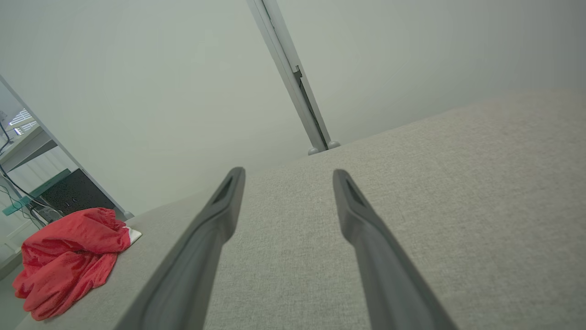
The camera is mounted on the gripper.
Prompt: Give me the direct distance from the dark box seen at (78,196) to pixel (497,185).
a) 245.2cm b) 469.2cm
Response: a

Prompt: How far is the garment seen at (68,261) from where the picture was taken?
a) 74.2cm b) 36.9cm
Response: b

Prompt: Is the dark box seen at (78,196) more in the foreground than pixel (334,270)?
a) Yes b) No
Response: b

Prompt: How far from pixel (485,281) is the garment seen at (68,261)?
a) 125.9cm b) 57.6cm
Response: b

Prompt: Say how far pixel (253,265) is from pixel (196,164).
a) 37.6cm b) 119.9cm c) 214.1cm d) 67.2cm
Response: d

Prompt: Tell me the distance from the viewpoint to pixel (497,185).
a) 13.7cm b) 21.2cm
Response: b

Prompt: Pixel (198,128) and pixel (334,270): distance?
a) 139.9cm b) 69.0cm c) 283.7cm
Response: b

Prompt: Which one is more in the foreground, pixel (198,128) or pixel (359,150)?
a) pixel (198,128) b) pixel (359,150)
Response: b

